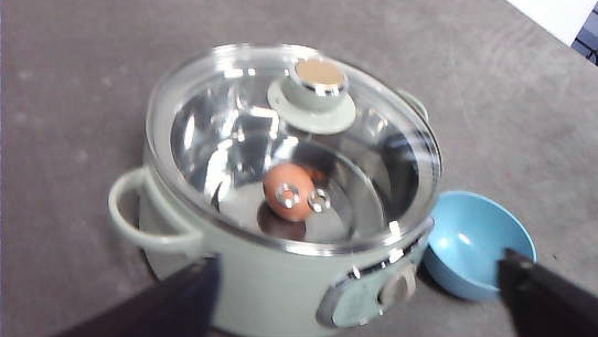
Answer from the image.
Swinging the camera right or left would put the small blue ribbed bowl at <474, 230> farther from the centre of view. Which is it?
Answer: Left
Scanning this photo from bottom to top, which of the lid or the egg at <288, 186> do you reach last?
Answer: The lid
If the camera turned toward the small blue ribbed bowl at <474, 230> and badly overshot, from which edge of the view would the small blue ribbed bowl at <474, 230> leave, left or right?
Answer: Left
